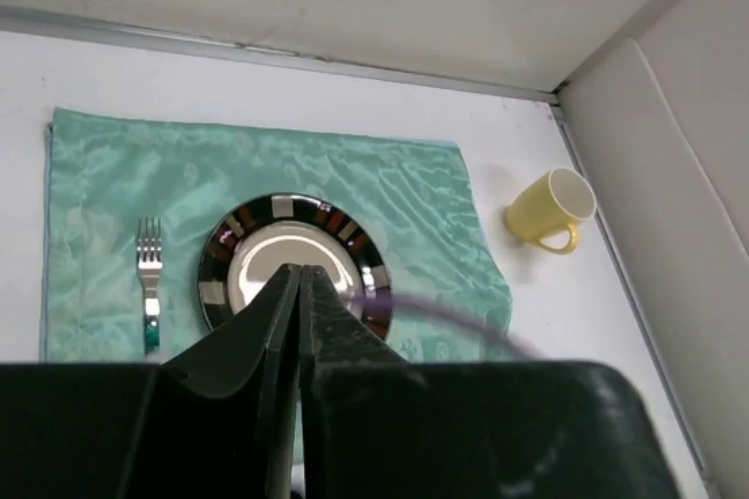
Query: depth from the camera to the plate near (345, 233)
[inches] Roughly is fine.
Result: Close to 25 in.
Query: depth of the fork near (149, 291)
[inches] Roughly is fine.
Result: Close to 21 in.
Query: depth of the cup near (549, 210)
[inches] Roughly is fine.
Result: Close to 27 in.
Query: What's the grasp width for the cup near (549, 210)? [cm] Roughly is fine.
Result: Best guess: 12 cm.
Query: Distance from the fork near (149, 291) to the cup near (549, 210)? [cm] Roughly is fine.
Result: Around 51 cm, point to point.
